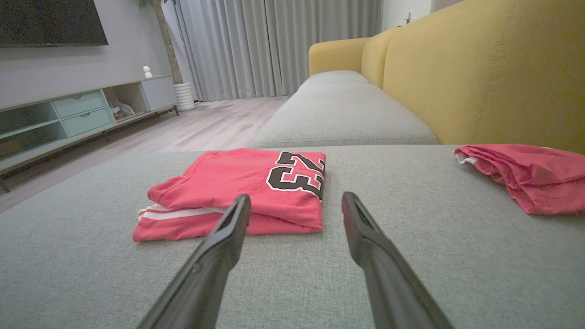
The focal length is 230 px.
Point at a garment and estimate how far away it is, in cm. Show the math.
Pixel: (277, 176)
Opposite edges: (149, 197), (322, 188)
Apparent span = sqrt((322 - 149)^2 + (197 - 188)^2) = 173 px
Real span: about 20.4 cm
Distance = focal length * real span / apparent span = 230 * 20.4 / 173 = 27.1 cm
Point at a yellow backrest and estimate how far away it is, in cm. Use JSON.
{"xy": [484, 67], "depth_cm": 47.6}
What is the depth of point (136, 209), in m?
0.313
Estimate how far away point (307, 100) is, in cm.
98.7
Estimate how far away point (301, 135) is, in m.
0.654
